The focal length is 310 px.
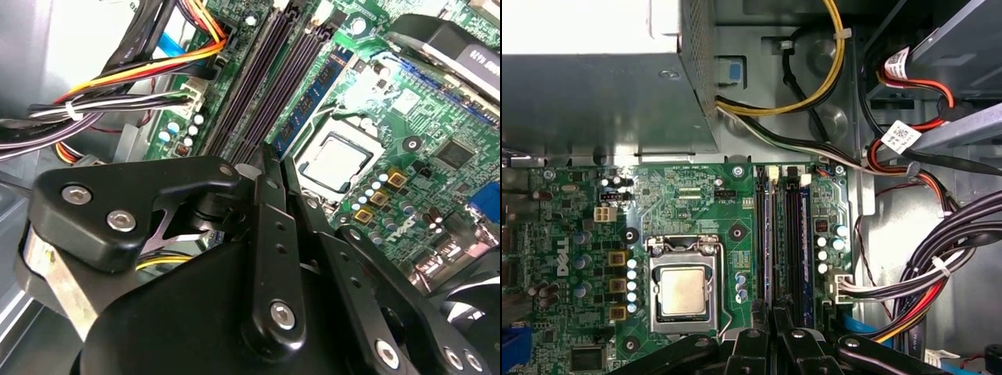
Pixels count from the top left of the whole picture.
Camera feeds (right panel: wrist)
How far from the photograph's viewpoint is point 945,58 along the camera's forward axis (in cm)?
16.8

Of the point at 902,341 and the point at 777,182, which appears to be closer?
the point at 902,341

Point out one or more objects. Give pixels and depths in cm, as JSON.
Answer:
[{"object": "motherboard", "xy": [698, 203], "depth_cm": 21.9}, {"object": "processor socket", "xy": [683, 290], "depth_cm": 21.0}]

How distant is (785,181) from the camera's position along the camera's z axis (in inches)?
8.48

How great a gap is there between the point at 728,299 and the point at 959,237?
0.147m

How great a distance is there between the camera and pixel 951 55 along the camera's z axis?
0.165 m

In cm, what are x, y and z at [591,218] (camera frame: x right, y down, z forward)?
(-11.1, 1.9, 21.5)

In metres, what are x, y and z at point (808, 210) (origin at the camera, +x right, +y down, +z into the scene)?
(0.038, 0.012, 0.205)

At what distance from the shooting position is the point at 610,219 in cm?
21.5

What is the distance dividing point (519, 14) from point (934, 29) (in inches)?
6.68

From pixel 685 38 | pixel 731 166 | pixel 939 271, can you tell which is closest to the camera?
pixel 685 38

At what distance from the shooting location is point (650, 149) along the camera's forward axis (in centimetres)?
21.2

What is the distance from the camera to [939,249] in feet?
0.560

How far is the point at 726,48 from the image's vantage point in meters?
0.237

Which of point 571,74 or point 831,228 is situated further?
point 831,228

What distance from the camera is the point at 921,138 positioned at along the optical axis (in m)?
0.152

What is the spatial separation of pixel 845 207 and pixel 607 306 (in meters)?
0.181

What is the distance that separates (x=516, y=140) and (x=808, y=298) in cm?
20.2
